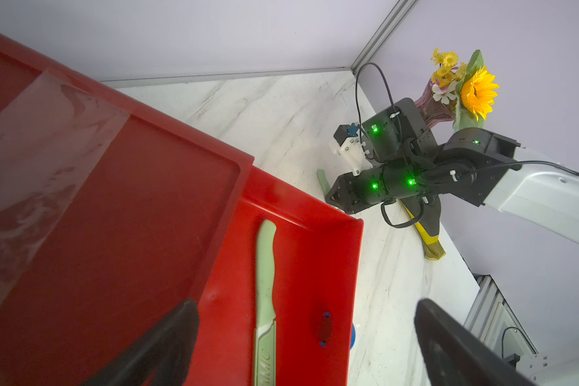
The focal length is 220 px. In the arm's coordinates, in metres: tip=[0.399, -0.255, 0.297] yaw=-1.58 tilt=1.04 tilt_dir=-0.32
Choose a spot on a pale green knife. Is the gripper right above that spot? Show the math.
Pale green knife: pixel (265, 262)
Where the gripper would land: (242, 312)
Error right in the image ≈ 0.014 m
Error up in the image ≈ 0.040 m
Image right, in the arm's axes = (cos(yaw), sin(yaw)) = (cos(-1.58), sin(-1.58)) = (-0.009, -1.000)
Image up, in the arm's axes = (-sin(yaw), cos(yaw)) = (1.000, -0.009)
Move = error right × image right + error up × image up = 0.014 × (-0.009, -1.000) + 0.040 × (1.000, -0.009) = (0.040, -0.014) m
New position = tip + move = (0.399, -0.255) + (0.040, -0.014) = (0.439, -0.269) m
Distance to move = √(0.040² + (-0.014)²) = 0.042 m
Lined up (within 0.02 m)? 0.042 ≥ 0.02, so no
